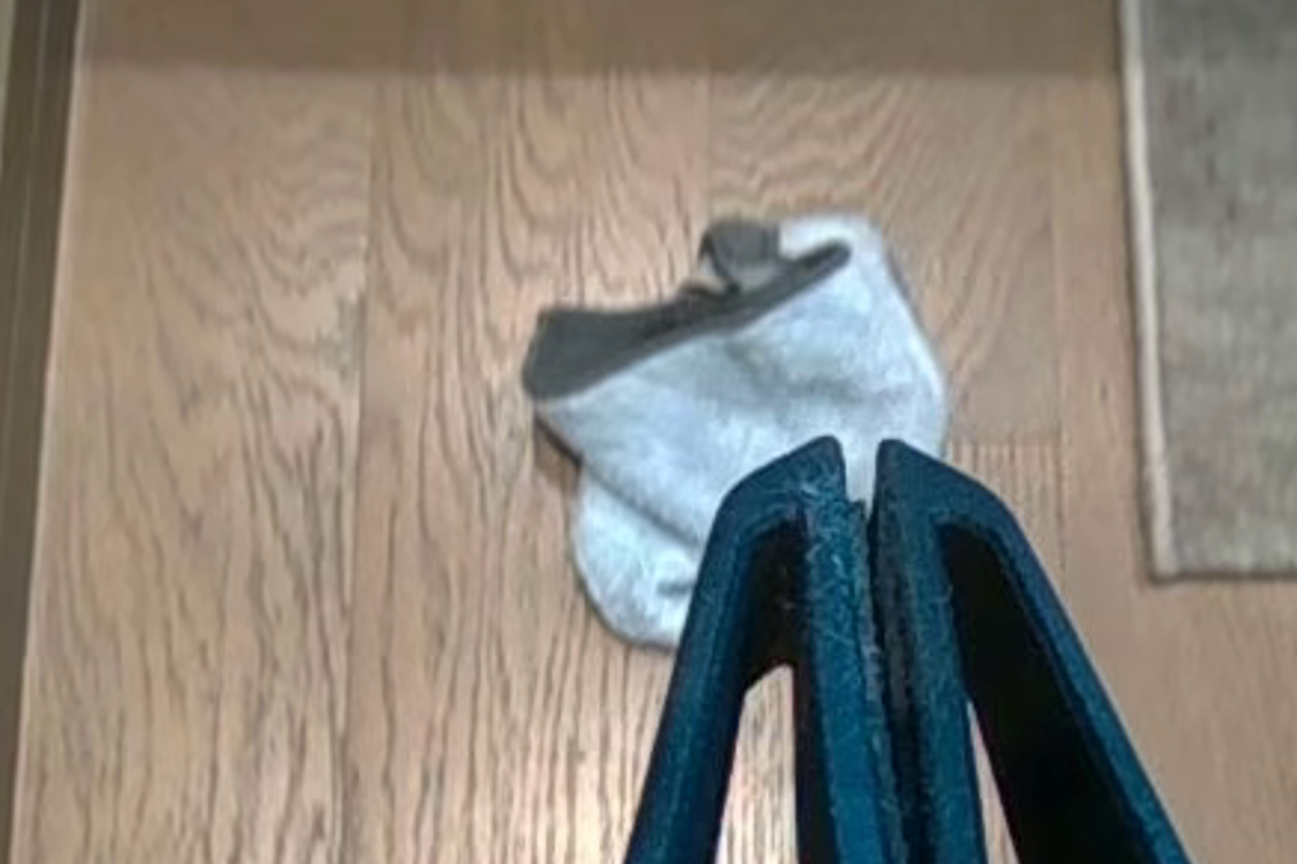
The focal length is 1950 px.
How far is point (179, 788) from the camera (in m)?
0.679
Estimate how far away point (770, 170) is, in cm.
71.8
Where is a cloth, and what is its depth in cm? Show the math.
Pixel: (719, 390)
Opposite edges: (577, 497), (914, 316)
Size in pixels = √((914 - 577)² + (497 - 316)²) = 383 px
Real size ≈ 13.1 cm
Depth = focal length · real size / size in pixels = 1950 · 13.1 / 383 = 66.7 cm
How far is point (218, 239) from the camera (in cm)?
71.6
